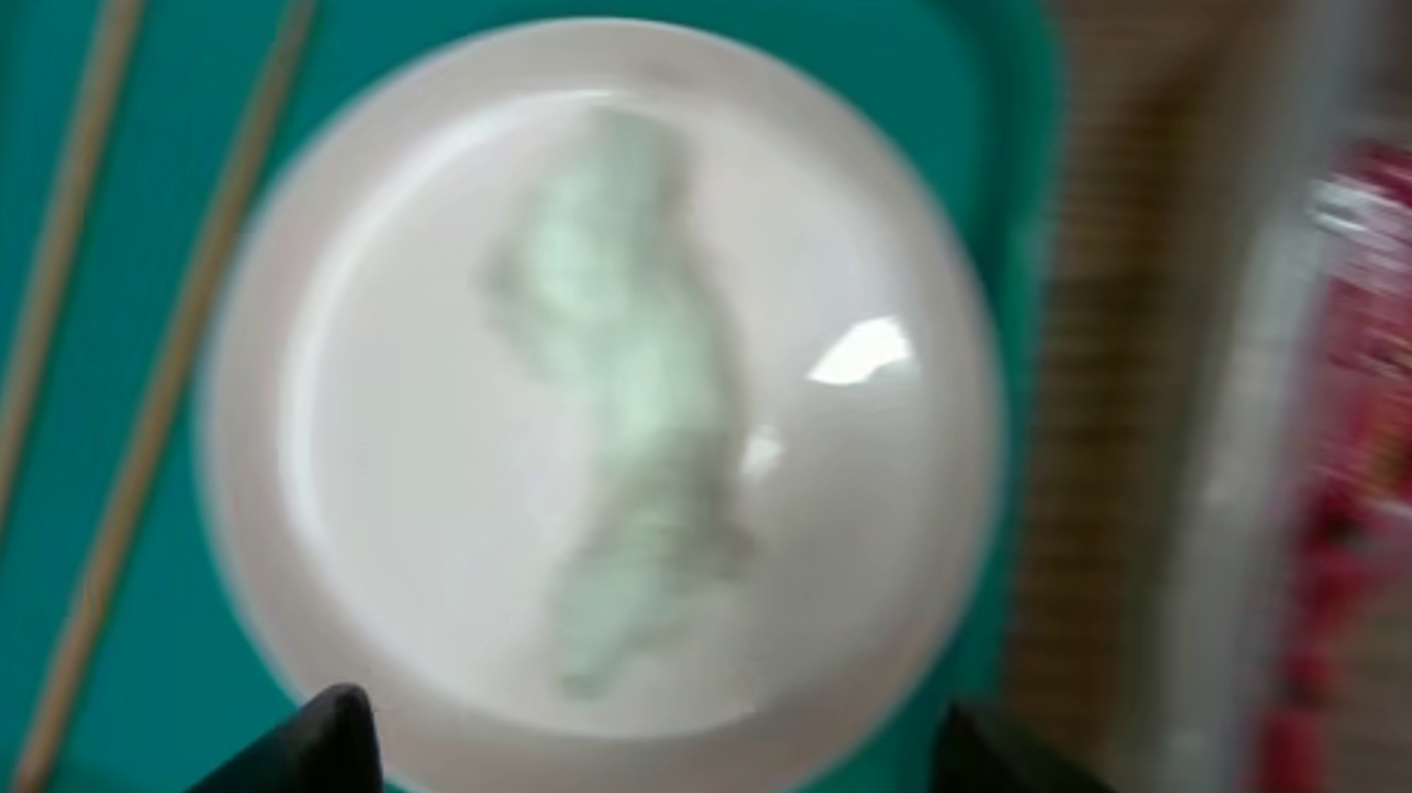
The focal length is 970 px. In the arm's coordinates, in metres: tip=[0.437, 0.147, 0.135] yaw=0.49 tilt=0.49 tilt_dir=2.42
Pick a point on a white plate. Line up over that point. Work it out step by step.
White plate: pixel (396, 450)
Spot straight below the gripper: (759, 553)
Gap right in the picture ≈ -0.091 m
Gap up in the picture ≈ 0.023 m
Picture right, in the arm's axes = (cos(yaw), sin(yaw)) = (cos(0.49), sin(0.49)) = (0.882, 0.471)
Picture up, in the arm's axes = (-sin(yaw), cos(yaw)) = (-0.471, 0.882)
Move = gap right × picture right + gap up × picture up = -0.091 × (0.882, 0.471) + 0.023 × (-0.471, 0.882) = (-0.091, -0.023) m
Goal = tip + move = (0.437, 0.147) + (-0.091, -0.023) = (0.346, 0.124) m
Distance to move = √((-0.091)² + (-0.023)²) = 0.094 m
Lined up already (within 0.02 m)? 0.094 ≥ 0.02, so no
